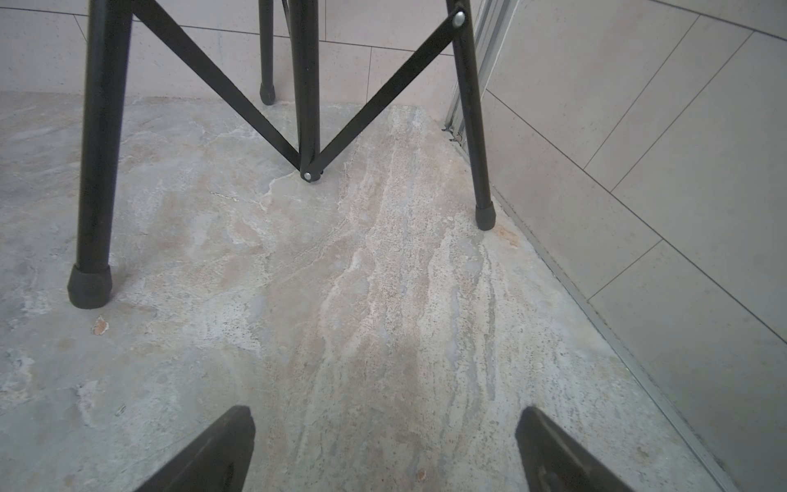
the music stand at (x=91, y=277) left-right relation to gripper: left
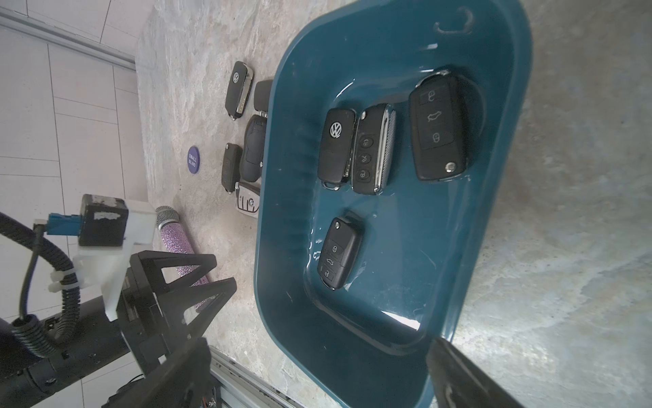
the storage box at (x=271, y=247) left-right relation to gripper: left
